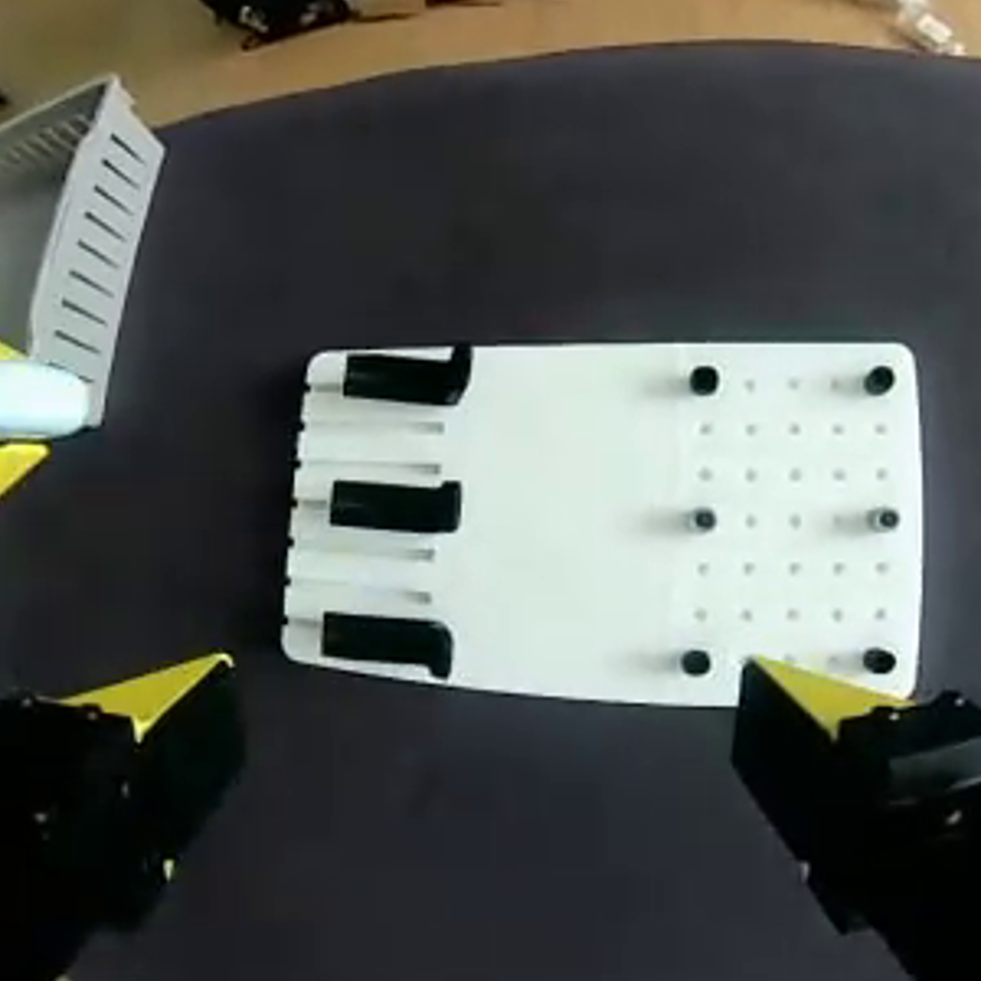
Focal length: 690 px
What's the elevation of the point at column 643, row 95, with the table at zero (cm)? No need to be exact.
0cm.
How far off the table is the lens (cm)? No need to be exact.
31cm.
